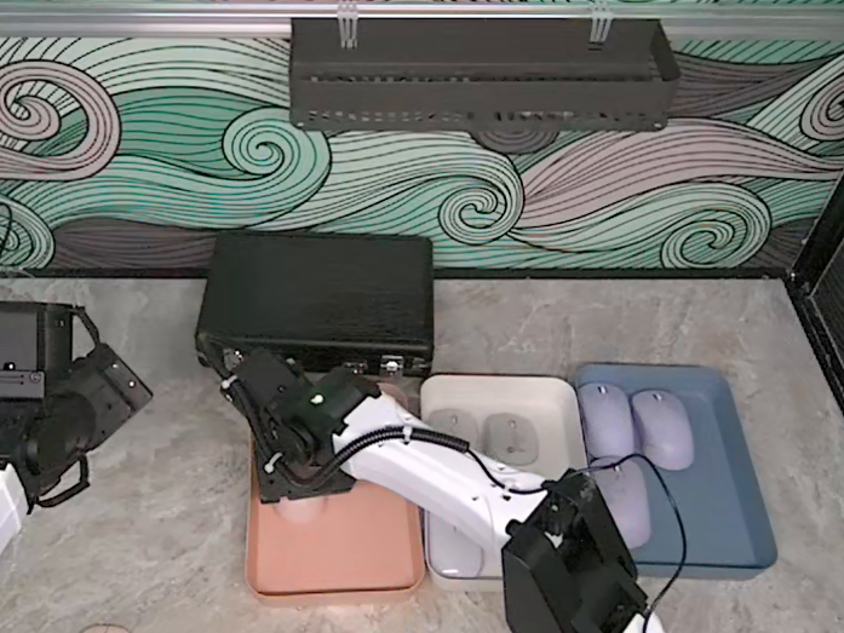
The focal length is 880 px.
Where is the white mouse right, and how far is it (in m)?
(509, 438), 1.032 m
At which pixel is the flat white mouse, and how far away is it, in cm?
(453, 552), 95.0 cm
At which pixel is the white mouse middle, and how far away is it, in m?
(461, 424), 1.055 m
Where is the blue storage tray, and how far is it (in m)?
(666, 446), 1.030 m
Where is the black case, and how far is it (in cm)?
(368, 300), 116.2 cm
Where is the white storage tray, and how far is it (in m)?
(454, 551), 0.949 m
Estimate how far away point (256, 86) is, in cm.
106.5
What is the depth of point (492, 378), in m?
1.135
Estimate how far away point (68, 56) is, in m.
1.031
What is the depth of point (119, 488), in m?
1.022
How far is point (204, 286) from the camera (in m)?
1.159
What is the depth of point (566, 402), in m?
1.064
